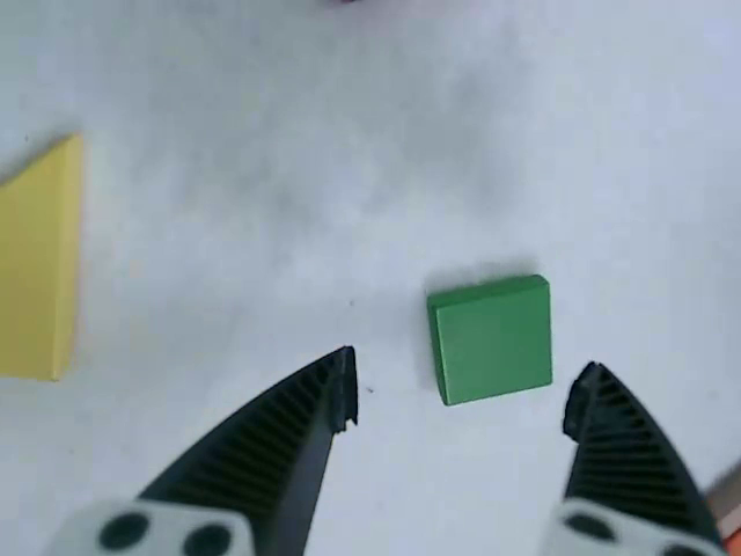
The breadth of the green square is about 0.040 m.
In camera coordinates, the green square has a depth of 0.174 m.
